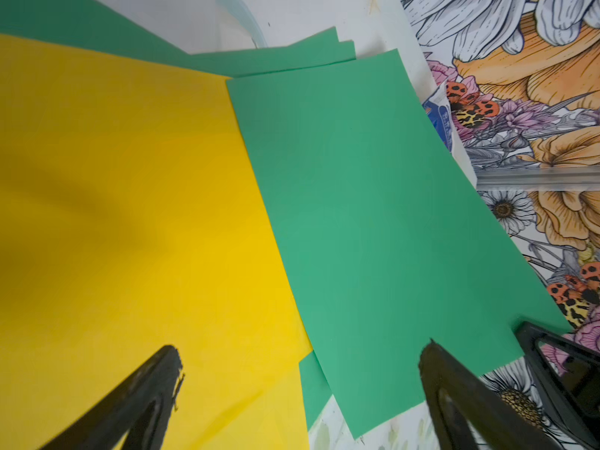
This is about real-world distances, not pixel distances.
straight-line distance the spot at pixel (480, 63) to the spot at pixel (489, 141) ... 237 millimeters
the spot at pixel (458, 94) / the spot at pixel (264, 409) distance ... 527 millimeters
the spot at pixel (458, 384) camera range ... 80 millimeters
viewer distance to the spot at pixel (202, 150) ... 149 millimeters
depth of the spot at pixel (458, 94) ... 440 millimeters
distance between the spot at pixel (316, 56) and the spot at pixel (458, 384) ... 224 millimeters
